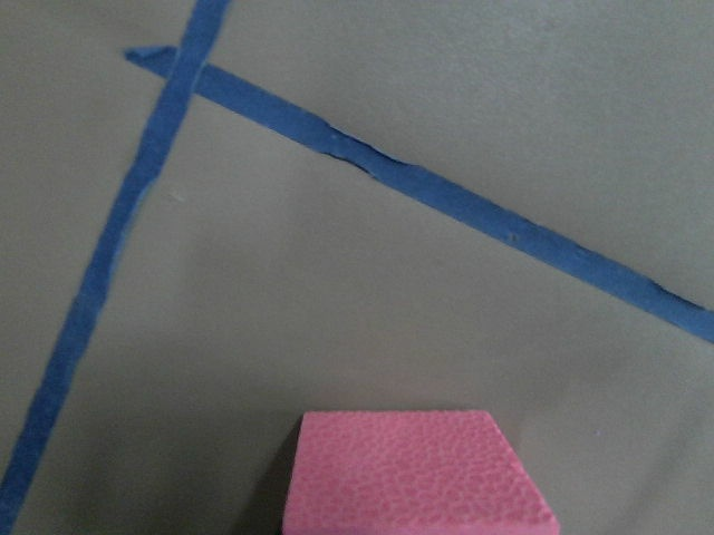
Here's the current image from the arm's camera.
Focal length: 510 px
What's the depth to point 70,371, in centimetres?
Approximately 18.2 cm.
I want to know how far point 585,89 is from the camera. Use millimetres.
165 mm or so.
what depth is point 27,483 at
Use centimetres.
I'd say 18.7 cm.
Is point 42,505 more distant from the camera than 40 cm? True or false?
False.
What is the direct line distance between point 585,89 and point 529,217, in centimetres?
The distance is about 4.4 cm.
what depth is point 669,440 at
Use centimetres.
Maybe 18.0 cm.
